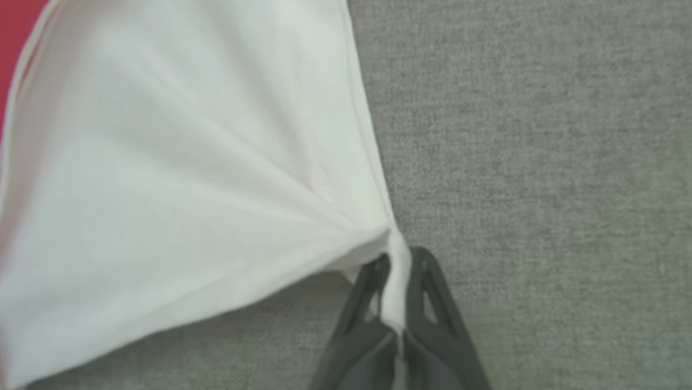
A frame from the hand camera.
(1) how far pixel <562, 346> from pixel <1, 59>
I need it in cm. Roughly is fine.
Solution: 18 cm
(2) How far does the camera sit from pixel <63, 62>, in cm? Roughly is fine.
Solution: 15 cm
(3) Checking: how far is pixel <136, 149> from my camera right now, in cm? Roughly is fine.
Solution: 14 cm
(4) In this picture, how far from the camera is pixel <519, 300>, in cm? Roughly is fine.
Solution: 12 cm
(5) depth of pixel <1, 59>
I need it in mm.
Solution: 156 mm
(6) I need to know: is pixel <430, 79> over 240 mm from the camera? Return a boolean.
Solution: false
